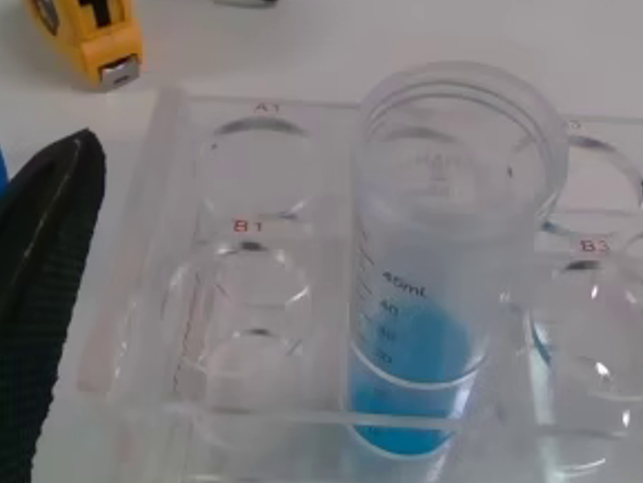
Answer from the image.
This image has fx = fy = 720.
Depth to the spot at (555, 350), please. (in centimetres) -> Around 18.5 cm
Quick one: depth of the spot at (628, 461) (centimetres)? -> Around 18.9 cm
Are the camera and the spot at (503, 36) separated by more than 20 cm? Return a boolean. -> True
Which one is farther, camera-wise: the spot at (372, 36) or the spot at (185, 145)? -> The spot at (372, 36)
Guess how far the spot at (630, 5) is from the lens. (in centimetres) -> Around 30.5 cm
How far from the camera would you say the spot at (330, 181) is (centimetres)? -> Around 16.8 cm
